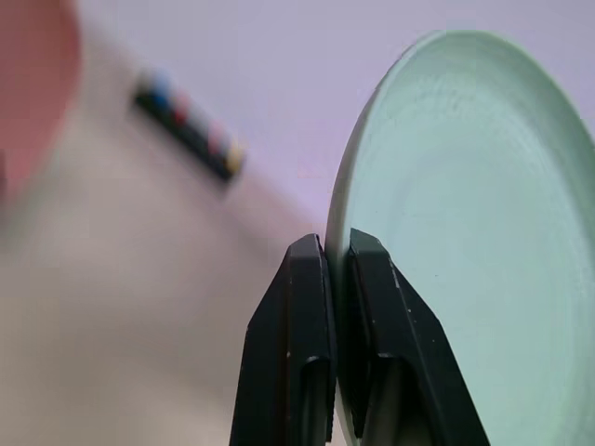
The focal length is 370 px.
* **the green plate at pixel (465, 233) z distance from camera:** 14.6 cm
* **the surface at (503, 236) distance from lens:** 16.1 cm
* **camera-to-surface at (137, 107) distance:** 46.9 cm
